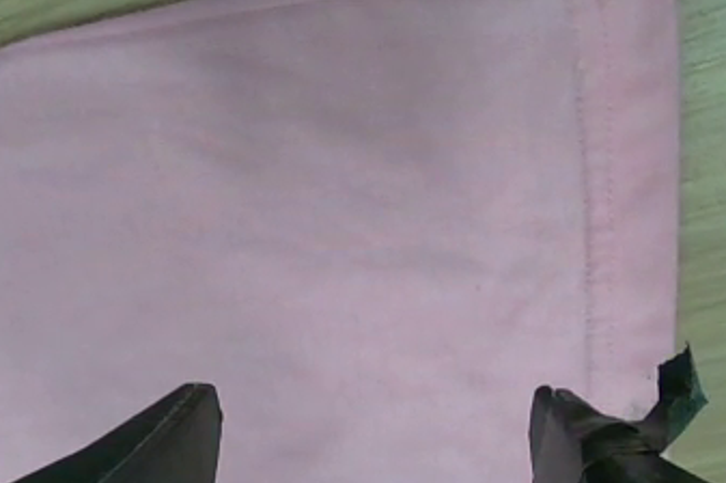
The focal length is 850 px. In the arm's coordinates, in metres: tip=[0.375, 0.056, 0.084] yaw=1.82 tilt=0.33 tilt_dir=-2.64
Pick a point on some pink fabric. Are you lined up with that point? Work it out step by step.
Pink fabric: pixel (367, 199)
Going straight down, the gripper lands at: (400, 224)
Offset right in the picture ≈ -0.007 m
Offset up in the picture ≈ 0.007 m
Picture right, in the arm's axes = (cos(yaw), sin(yaw)) = (cos(1.82), sin(1.82)) = (-0.247, 0.969)
Picture up, in the arm's axes = (-sin(yaw), cos(yaw)) = (-0.969, -0.247)
Move = offset right × picture right + offset up × picture up = -0.007 × (-0.247, 0.969) + 0.007 × (-0.969, -0.247) = (-0.005, -0.009) m
Target = tip + move = (0.375, 0.056) + (-0.005, -0.009) = (0.370, 0.047) m
Length of the move = √((-0.005)² + (-0.009)²) = 0.010 m
Lined up (within 0.02 m)? 0.010 < 0.02, so yes
